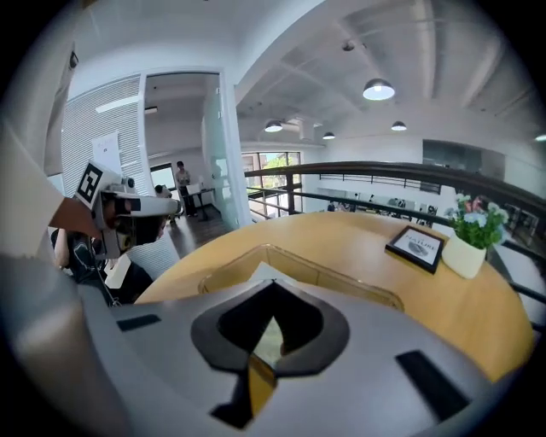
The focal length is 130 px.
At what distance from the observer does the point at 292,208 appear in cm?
115.7

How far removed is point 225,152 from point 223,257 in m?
1.410

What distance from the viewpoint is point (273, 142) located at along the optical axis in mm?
4415

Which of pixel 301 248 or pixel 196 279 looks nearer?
pixel 196 279

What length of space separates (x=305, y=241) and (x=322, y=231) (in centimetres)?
8.3

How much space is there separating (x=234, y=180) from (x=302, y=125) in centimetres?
355.3

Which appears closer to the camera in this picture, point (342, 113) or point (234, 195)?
point (234, 195)

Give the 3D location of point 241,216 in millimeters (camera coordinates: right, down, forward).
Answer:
(-420, -12, 1635)

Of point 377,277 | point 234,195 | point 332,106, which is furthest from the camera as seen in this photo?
point 332,106

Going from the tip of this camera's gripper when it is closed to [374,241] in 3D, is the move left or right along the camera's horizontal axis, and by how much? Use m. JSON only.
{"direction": "right", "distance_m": 0.308}

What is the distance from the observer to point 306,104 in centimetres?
355.2

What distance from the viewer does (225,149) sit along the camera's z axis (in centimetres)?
134.4

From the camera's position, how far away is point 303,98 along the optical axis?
10.675 feet

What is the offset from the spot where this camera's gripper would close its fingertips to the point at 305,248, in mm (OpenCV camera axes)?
(99, 36, 247)

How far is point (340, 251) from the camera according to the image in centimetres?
31.8

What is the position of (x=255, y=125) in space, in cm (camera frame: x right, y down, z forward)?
(-63.2, -322.4, 395.8)

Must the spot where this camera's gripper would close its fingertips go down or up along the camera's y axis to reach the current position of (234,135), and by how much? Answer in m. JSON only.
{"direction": "up", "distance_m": 1.011}

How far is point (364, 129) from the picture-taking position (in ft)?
12.688

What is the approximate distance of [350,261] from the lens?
0.904 ft

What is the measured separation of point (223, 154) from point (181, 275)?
154.3 centimetres

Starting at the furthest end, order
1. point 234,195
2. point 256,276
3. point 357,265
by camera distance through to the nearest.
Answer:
point 234,195
point 357,265
point 256,276

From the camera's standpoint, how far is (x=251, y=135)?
402.4 centimetres

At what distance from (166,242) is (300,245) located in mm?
1550

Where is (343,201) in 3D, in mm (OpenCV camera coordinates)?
(432, -101, 735)

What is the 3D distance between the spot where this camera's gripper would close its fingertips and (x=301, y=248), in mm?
267

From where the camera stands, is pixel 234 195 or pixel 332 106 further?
pixel 332 106

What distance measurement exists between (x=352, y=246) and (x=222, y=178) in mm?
1821
